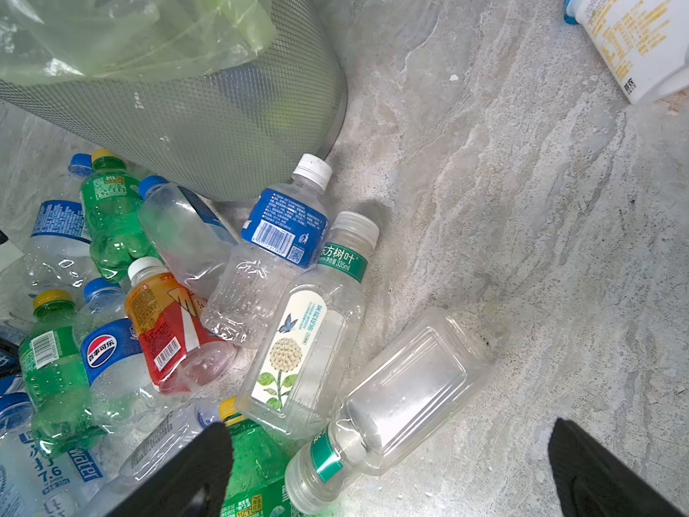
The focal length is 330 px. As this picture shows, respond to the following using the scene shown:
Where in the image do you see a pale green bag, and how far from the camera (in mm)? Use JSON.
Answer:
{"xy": [190, 36], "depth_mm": 199}

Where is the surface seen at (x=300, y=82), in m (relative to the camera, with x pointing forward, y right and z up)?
(0.283, -0.035, 0.139)

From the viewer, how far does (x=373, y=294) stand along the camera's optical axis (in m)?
0.29

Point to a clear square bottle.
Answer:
(405, 394)

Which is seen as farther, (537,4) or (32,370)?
(32,370)

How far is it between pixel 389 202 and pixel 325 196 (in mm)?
68

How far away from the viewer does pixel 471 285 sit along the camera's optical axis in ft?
0.85

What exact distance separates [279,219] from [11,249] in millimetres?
316

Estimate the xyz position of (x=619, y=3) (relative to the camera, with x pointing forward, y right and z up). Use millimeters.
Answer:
(210, 199, 174)

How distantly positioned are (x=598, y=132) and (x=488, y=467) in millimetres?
260

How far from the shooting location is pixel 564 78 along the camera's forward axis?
0.27 m

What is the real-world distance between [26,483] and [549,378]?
43.2 cm

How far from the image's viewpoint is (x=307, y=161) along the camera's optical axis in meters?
0.30

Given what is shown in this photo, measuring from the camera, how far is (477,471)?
8.96 inches

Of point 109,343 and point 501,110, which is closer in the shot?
point 501,110

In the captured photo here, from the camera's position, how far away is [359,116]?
34.6 cm

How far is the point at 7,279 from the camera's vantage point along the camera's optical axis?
510 mm

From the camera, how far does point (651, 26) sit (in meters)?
0.20

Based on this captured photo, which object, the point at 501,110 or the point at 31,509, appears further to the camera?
the point at 31,509
